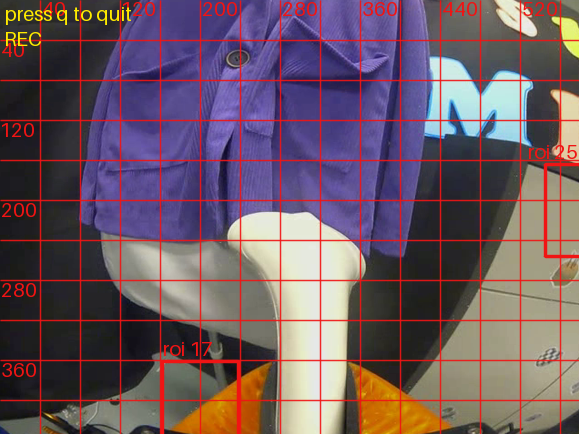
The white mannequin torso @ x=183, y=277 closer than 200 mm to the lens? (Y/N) N
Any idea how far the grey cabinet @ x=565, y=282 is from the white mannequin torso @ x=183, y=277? 424 mm
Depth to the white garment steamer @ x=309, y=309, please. 127 mm
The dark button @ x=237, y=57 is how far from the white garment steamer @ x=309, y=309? 251 mm
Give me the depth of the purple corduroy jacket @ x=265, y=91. 231 mm
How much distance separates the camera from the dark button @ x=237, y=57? 238 mm
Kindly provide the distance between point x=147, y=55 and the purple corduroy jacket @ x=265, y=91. 178 mm
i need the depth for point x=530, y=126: 622 mm
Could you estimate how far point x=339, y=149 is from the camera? 246 mm
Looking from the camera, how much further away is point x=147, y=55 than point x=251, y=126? 44 mm
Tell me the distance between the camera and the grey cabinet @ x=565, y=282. 208 mm
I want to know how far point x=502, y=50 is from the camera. 591 mm
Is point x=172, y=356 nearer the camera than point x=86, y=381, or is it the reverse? point x=86, y=381
